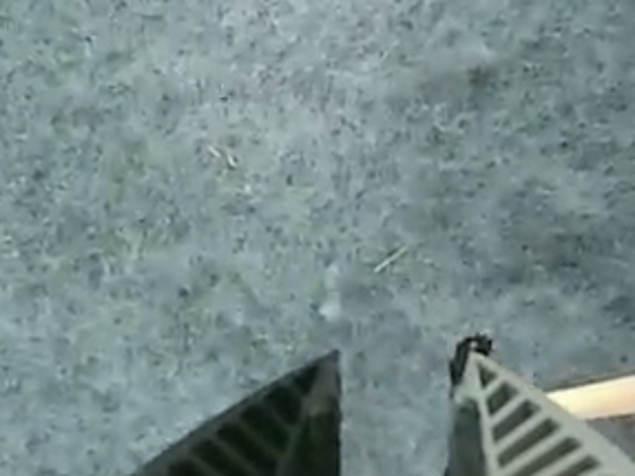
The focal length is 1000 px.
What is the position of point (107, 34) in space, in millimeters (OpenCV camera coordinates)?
(-39, -38, 186)

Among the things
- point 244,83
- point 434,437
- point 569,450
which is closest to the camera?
point 569,450

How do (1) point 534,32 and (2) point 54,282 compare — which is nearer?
(1) point 534,32

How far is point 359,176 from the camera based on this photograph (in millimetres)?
166

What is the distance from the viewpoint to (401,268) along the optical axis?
16.1 centimetres

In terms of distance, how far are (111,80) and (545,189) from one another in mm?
82

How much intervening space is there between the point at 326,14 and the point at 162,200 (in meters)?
0.04

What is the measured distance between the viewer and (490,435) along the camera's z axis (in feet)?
0.36

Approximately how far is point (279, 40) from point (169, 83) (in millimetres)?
22

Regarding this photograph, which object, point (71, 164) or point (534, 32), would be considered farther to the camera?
point (71, 164)

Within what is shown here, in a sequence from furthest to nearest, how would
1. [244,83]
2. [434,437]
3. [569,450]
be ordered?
[244,83] → [434,437] → [569,450]

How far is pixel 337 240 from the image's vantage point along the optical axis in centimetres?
16.5

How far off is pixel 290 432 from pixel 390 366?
0.05 meters

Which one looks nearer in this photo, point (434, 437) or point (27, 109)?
point (434, 437)

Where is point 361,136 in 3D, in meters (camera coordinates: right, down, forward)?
(0.007, -0.017, 0.167)

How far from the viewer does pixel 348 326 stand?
0.16 meters

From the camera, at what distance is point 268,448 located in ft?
0.37

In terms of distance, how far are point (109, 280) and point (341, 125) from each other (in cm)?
4.9

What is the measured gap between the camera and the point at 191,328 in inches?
6.74

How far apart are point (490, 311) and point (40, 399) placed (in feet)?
0.26

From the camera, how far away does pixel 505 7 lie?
0.16 metres

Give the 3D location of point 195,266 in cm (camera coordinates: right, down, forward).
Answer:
(-2.1, 0.5, 17.3)

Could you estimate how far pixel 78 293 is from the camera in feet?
0.59
